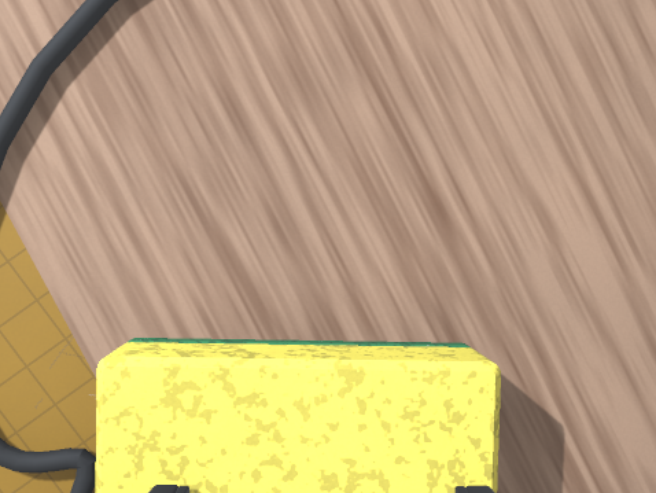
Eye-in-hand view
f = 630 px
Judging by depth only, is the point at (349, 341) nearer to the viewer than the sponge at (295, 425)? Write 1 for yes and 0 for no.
0

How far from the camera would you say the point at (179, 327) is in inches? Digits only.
6.9

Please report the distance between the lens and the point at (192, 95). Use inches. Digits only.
6.8

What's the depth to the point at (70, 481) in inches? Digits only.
6.9

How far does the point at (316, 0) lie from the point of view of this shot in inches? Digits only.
6.9

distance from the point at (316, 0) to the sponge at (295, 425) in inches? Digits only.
4.4

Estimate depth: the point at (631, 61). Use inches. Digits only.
7.1

